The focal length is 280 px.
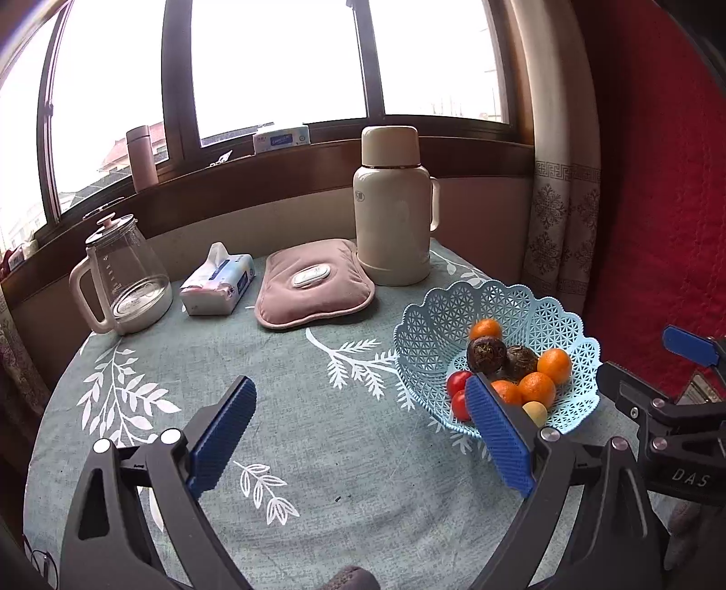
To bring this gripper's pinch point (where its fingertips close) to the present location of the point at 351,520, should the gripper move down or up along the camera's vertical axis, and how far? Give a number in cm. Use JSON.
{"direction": "down", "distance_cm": 13.0}

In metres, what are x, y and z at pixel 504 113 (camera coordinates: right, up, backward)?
(0.514, 0.665, -0.733)

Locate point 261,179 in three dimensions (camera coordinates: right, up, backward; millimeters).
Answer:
(-218, 268, -553)

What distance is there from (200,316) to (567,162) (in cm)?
101.5

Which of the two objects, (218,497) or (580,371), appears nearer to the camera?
(218,497)

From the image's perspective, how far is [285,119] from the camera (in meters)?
0.63

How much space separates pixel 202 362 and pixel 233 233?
0.37 metres

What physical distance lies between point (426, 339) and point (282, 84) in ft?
2.44

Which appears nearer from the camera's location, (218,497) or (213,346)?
(218,497)

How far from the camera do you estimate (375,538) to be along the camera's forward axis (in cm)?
14.7

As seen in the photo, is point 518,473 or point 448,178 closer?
point 518,473

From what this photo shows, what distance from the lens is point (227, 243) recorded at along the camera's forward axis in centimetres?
59.2

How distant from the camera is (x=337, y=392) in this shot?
10.68 inches

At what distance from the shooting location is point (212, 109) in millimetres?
549

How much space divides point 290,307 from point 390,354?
0.486 ft

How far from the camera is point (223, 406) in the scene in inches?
3.36

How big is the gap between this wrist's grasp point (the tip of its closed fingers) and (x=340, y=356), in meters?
0.19

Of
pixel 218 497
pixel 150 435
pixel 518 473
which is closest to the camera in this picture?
pixel 518 473

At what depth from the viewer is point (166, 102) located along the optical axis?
0.47 m

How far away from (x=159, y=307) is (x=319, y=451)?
1.323ft

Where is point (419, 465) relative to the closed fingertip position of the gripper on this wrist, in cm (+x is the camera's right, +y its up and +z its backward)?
(4.9, -10.2, -6.6)

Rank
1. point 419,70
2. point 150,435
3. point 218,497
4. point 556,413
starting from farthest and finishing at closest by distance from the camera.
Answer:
1. point 419,70
2. point 150,435
3. point 556,413
4. point 218,497

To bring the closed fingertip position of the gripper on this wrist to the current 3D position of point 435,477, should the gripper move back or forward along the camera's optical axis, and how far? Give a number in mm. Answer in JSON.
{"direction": "forward", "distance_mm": 55}

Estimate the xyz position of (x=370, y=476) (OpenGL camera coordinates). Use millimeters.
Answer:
(8, -143, -194)

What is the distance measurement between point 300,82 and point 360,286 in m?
0.63

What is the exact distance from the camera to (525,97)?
2.143ft

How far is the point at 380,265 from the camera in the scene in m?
0.44
